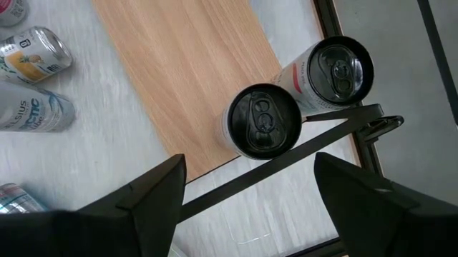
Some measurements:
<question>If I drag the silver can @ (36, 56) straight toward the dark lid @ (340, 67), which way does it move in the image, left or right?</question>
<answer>right</answer>
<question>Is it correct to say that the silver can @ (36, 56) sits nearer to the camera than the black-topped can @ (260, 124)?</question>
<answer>no</answer>
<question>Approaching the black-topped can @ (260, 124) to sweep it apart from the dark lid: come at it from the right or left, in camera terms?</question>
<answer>right</answer>
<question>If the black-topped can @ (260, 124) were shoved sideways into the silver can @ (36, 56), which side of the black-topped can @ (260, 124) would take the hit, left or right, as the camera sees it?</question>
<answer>left</answer>
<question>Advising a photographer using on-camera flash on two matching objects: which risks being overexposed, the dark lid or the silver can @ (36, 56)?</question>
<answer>the dark lid</answer>
